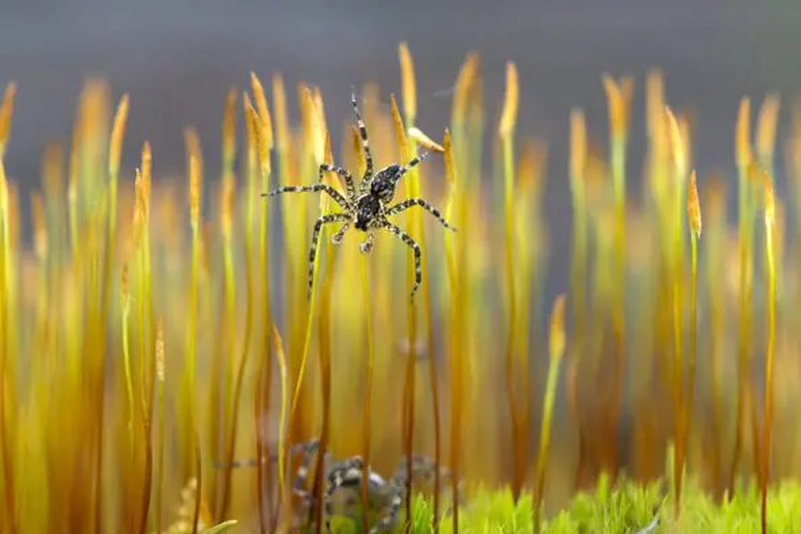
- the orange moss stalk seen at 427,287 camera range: 0.087 meters.
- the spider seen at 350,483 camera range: 0.094 meters.
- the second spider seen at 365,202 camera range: 0.091 meters.
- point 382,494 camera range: 0.096 meters.
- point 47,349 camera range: 0.098 meters.
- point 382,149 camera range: 0.112 meters.
